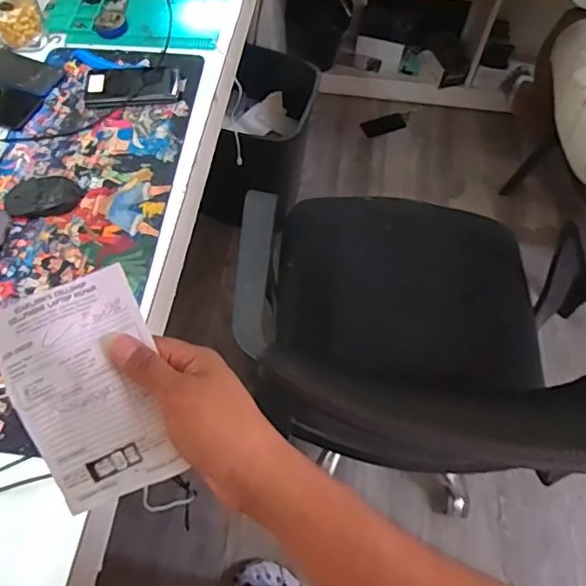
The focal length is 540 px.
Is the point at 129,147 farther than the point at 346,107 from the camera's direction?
No

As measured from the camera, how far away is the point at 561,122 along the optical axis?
1.26 m

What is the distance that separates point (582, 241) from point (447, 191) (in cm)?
92.8

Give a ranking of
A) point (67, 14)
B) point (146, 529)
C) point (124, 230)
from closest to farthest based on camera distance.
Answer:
point (124, 230) < point (67, 14) < point (146, 529)

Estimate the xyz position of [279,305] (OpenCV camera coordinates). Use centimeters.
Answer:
(-2.8, 1.2, 102.5)

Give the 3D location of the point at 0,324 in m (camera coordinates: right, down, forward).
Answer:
(-0.205, 0.018, 0.379)

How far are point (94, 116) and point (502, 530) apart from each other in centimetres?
122.9

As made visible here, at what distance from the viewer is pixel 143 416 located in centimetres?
39.3

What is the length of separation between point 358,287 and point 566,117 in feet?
2.29

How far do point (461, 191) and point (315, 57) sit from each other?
0.67m

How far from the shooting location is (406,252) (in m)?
1.03

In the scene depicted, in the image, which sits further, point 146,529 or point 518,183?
point 518,183

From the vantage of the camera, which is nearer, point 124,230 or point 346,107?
point 124,230

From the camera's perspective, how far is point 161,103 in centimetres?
86.8

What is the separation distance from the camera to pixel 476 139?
178.9 cm

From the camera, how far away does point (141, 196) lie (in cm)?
79.5

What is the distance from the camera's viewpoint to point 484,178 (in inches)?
69.26

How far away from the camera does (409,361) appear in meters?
0.98

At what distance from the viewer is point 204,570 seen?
1.32 metres

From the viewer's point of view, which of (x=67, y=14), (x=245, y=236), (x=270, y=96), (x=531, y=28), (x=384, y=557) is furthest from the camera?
(x=531, y=28)

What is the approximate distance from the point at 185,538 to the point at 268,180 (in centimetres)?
83.3

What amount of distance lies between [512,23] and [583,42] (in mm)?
510

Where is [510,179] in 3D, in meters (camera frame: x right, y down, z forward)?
(0.683, -0.373, 1.688)
